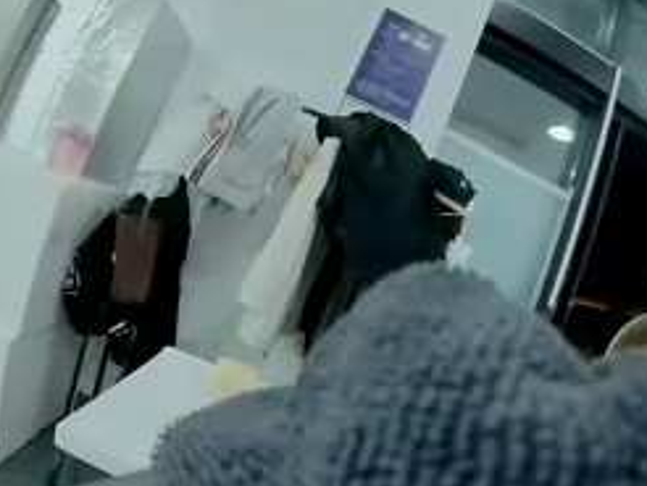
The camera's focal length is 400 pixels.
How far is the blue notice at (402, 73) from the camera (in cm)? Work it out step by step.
Physical span ≈ 29.4 cm
Opposite edges: (362, 53), (426, 85)
Span in pixels = √((426 - 362)² + (85 - 53)²) = 72 px
Distance from the camera = focal length · physical span / span in pixels = 400 · 29.4 / 72 = 163.3 cm
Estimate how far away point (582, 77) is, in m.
2.026
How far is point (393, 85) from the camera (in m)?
1.569
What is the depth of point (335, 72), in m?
1.531
